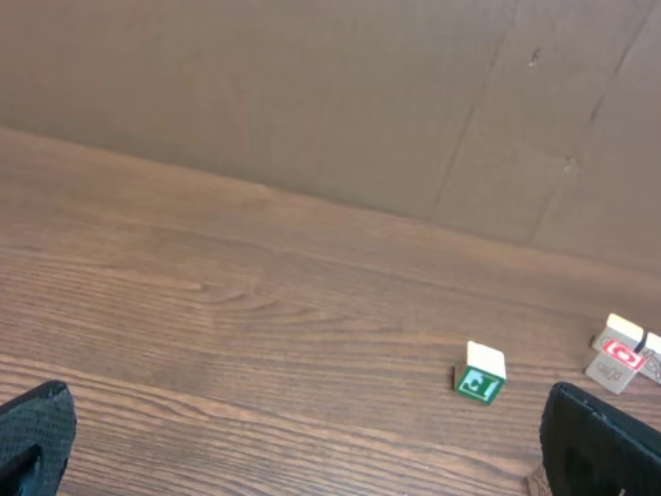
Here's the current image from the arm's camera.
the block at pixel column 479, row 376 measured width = 3.3 cm
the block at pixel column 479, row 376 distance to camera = 33.5 cm
